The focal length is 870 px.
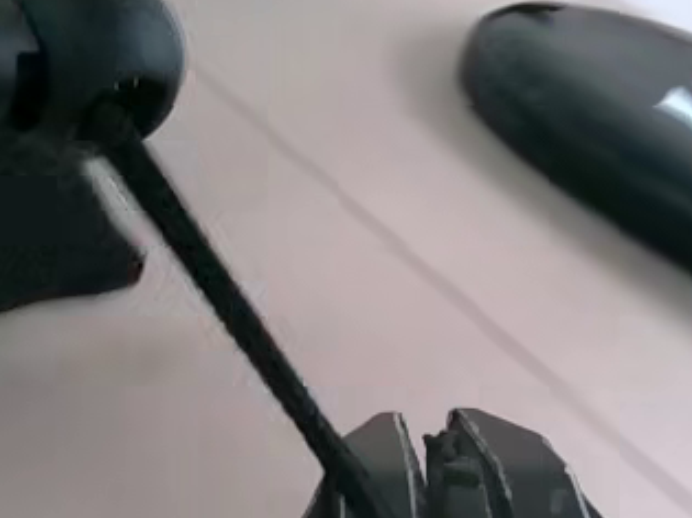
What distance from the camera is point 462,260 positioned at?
0.952 ft

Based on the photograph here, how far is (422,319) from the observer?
0.845 feet

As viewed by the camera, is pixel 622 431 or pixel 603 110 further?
pixel 603 110

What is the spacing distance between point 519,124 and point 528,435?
29.2 centimetres

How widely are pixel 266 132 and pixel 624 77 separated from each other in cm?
16.5

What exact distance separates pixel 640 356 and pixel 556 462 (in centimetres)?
21.2

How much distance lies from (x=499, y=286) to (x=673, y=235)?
8.1 centimetres

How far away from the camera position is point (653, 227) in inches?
12.81

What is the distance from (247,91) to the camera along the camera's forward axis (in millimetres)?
339

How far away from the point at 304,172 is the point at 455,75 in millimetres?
139

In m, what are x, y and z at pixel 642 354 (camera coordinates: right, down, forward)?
(0.096, 0.031, 0.277)

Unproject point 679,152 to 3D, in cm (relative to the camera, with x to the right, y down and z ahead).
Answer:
(12.7, -4.0, 33.4)

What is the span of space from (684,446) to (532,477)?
192mm

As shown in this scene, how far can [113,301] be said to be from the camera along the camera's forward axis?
21.9cm

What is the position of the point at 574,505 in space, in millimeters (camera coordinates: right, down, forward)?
(20, 21, 72)

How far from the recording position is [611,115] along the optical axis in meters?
0.348

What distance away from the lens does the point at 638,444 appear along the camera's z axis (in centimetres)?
24.1

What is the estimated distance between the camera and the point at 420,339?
0.819 ft

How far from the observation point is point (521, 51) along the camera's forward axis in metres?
0.383
